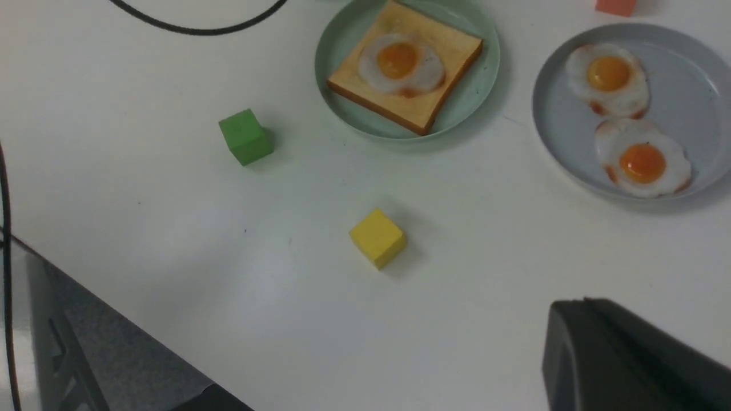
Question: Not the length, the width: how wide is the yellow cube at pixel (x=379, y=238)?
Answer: About 4.3 centimeters, judging by the image.

